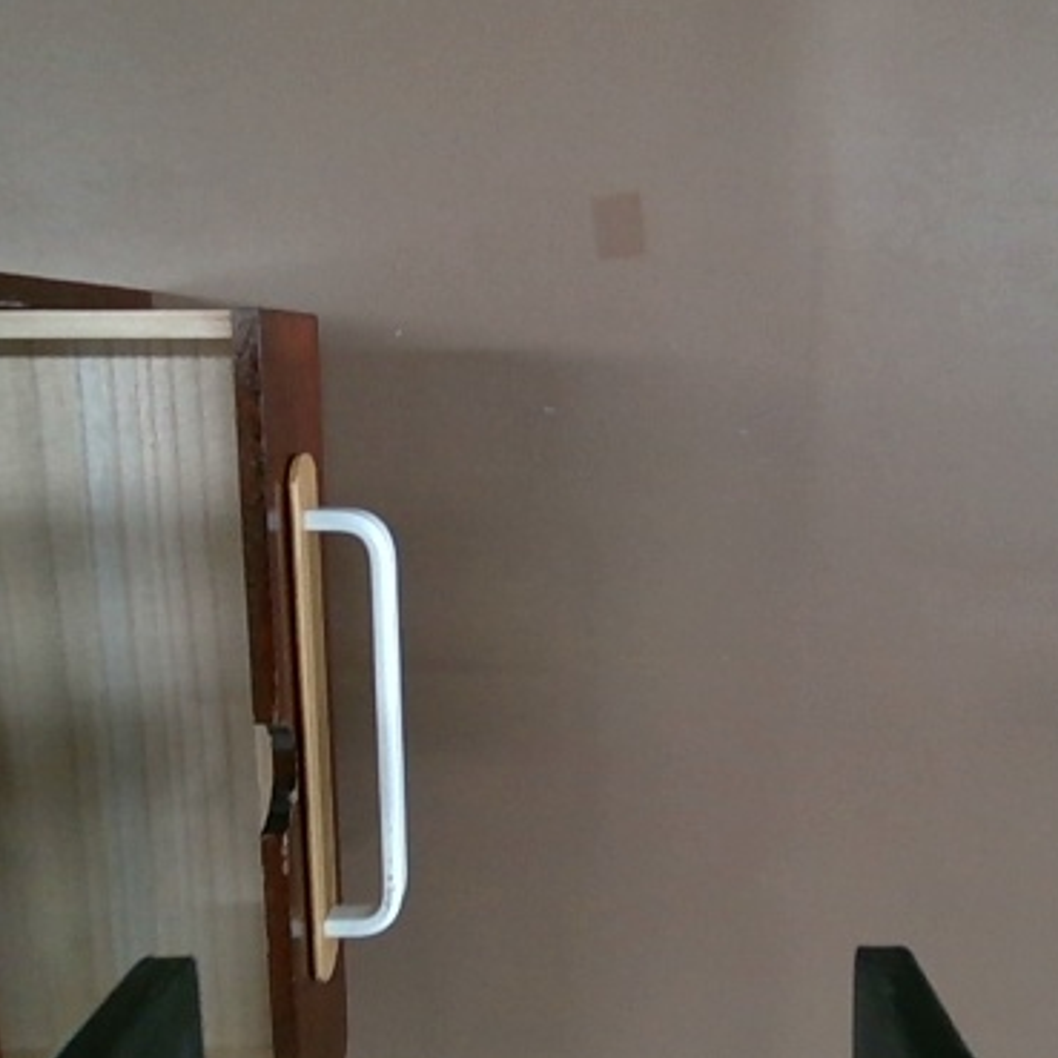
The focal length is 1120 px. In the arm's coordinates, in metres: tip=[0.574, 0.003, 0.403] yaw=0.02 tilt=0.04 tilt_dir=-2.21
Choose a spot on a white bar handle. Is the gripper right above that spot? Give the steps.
White bar handle: pixel (348, 918)
Spot straight below the gripper: (592, 506)
Gap right in the picture ≈ -0.093 m
Gap up in the picture ≈ -0.137 m
Picture right, in the arm's axes = (cos(yaw), sin(yaw)) = (cos(0.02), sin(0.02)) = (1.000, 0.020)
Picture up, in the arm's axes = (-sin(yaw), cos(yaw)) = (-0.020, 1.000)
Move = gap right * picture right + gap up * picture up = -0.093 * (1.000, 0.020) + (-0.137) * (-0.020, 1.000) = (-0.090, -0.139) m
New position = tip + move = (0.574, 0.003) + (-0.090, -0.139) = (0.484, -0.136) m
Distance to move = sqrt((-0.090)^2 + (-0.139)^2) = 0.166 m
Lined up (within 0.02 m)? 0.166 >= 0.02, so no
